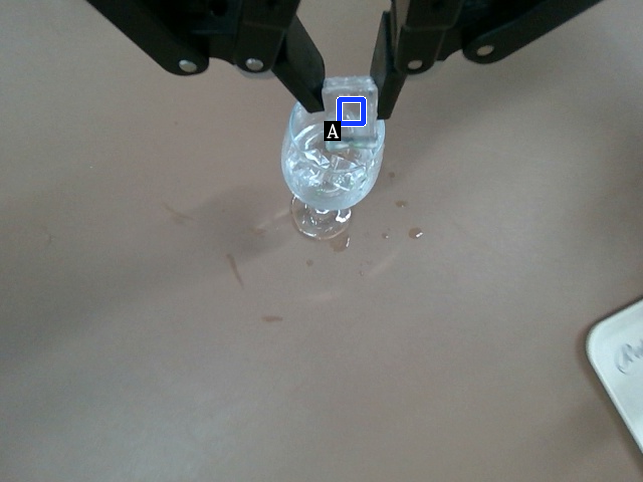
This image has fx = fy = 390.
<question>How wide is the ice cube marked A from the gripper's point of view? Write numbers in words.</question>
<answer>Two centimetres</answer>
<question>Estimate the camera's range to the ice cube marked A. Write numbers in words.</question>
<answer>Fourteen centimetres</answer>
